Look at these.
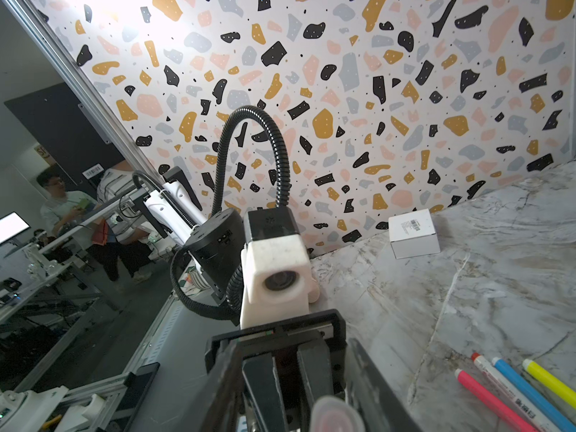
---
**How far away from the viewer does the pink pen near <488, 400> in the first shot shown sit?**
29.5cm

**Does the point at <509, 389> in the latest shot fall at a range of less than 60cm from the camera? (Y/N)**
Y

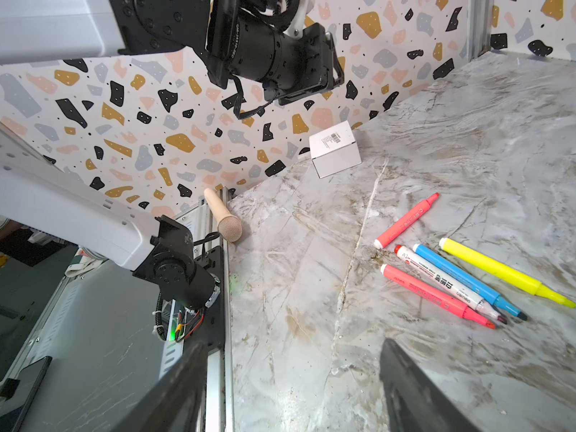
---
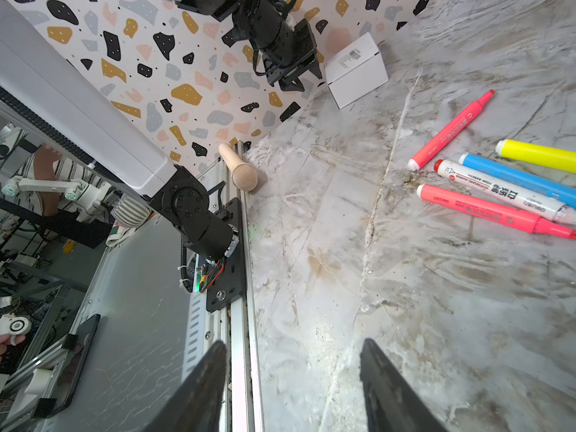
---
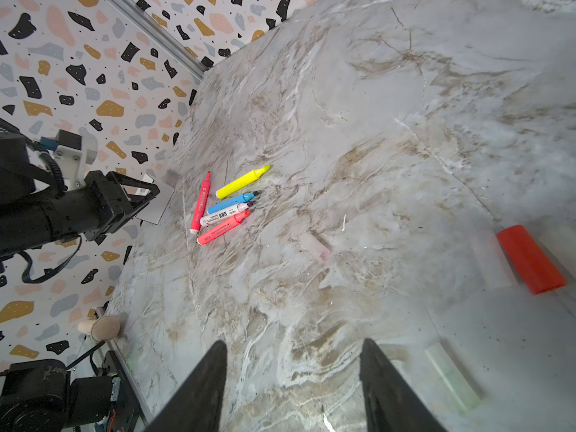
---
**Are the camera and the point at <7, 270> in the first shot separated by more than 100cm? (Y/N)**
Y

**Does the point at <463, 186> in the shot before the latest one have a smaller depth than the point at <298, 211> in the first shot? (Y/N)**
Y

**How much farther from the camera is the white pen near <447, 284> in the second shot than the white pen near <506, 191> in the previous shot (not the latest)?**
6.5cm

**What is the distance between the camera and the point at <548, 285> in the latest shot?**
13.6cm

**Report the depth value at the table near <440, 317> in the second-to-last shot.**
20.0cm

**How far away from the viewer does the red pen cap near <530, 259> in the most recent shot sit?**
14.4cm

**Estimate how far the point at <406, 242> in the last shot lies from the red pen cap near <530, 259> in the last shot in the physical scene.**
7.8cm

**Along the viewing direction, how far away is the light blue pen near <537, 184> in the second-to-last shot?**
19.6cm

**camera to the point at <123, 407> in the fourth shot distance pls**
39.9cm

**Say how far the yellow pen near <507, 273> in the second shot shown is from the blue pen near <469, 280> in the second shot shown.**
3.6cm

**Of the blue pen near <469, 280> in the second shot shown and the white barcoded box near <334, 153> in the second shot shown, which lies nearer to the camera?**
The blue pen

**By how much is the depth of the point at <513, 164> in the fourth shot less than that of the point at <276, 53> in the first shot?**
37.3cm

